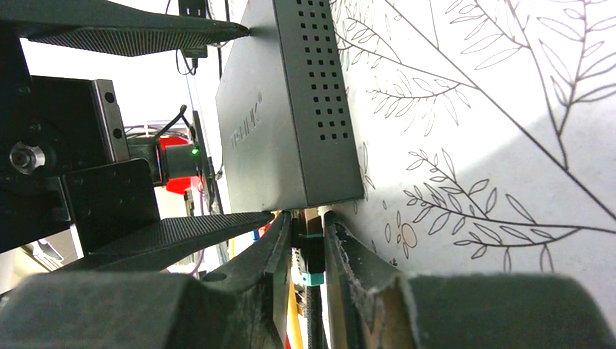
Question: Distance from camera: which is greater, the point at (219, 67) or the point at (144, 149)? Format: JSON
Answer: {"value": "point at (144, 149)"}

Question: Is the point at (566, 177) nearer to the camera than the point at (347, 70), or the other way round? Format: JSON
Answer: {"value": "point at (566, 177)"}

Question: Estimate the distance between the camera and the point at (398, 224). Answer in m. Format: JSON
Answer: {"value_m": 0.108}

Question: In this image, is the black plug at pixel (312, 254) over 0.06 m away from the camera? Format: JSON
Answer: {"value": true}

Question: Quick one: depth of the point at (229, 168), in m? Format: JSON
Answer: {"value_m": 0.233}

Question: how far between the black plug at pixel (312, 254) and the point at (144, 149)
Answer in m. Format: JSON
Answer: {"value_m": 0.490}

